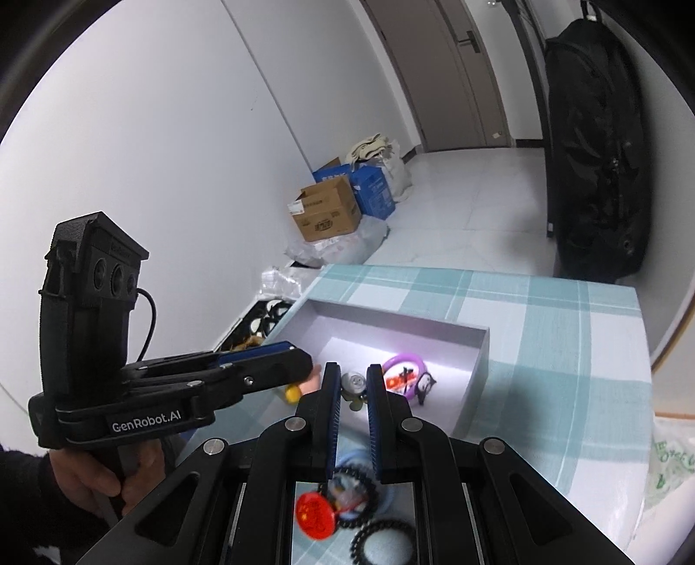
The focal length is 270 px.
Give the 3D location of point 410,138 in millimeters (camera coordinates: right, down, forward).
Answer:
(527, -1529, 2140)

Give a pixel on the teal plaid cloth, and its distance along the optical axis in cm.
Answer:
[543,330], 20.6 cm

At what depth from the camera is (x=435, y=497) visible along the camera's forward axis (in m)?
0.05

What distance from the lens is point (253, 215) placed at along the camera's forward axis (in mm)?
1088

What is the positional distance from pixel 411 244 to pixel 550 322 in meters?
1.00

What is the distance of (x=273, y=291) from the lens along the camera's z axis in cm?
114.1

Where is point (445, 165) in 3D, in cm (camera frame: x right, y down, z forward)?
(69.9, -104.8, 178.8)

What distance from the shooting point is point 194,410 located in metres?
0.09

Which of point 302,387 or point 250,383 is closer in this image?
point 250,383

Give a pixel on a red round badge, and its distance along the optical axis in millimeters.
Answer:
(315, 517), 149 millimeters

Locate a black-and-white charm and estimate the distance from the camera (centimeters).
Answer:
(425,386), 20.3 centimeters

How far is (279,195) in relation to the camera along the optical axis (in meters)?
1.17

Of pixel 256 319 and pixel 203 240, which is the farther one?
pixel 256 319

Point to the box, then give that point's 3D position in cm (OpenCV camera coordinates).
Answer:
(482,348), at (8.3, 3.0, 15.7)

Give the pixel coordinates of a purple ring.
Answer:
(402, 367)

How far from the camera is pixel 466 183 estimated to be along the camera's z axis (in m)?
1.44

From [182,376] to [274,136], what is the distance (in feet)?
4.32

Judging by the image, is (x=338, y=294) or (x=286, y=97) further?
(x=286, y=97)

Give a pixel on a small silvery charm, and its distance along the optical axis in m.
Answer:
[355, 383], 0.125 m

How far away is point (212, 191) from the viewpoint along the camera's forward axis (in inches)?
35.78

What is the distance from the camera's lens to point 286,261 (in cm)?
126.6

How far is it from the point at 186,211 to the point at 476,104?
2.23 metres

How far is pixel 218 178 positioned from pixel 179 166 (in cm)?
18.8
